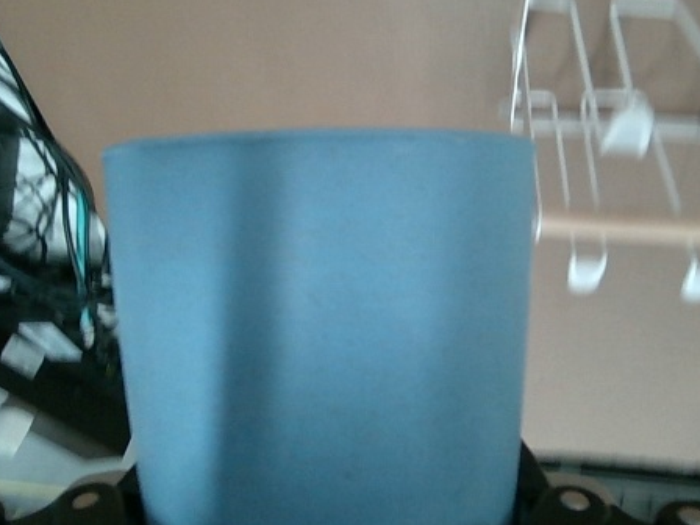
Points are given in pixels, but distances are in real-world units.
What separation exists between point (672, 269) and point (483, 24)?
32.0 centimetres

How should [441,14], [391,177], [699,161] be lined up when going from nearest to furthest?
[391,177] → [441,14] → [699,161]

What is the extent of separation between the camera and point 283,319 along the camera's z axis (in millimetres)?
91

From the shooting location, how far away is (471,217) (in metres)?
0.091

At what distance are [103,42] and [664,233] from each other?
0.422 m

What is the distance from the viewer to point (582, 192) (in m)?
0.511

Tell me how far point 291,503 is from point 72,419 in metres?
0.825

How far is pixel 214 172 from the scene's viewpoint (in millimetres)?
88

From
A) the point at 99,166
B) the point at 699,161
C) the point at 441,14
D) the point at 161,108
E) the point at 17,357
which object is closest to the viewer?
the point at 441,14

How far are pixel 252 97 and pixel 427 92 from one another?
142mm

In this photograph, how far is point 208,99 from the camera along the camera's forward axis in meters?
0.498

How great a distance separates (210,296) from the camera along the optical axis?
0.305ft

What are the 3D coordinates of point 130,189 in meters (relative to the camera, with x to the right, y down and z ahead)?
(-0.035, -0.012, 0.098)

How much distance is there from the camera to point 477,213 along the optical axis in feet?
0.299

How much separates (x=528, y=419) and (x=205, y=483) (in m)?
0.806

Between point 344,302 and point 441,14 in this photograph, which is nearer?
point 344,302

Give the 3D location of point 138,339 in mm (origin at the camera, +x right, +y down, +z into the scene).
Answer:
(-35, 13, 104)

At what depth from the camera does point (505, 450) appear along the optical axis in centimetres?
11.2

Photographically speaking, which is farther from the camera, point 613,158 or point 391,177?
point 613,158

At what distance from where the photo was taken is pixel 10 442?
85.5 centimetres

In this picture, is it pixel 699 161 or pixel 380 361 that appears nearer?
pixel 380 361

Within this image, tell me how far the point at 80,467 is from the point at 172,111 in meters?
0.620

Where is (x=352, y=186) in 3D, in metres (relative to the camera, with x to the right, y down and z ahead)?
(0.000, -0.011, 0.087)
